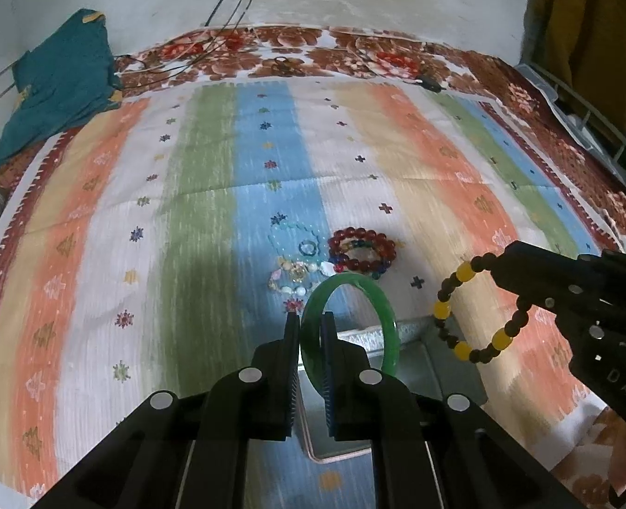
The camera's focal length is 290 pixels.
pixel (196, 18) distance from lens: 25.1 inches
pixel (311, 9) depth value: 27.2 inches
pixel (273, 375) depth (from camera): 3.3 inches
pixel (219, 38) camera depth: 27.4 inches
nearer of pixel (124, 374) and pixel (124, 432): pixel (124, 432)
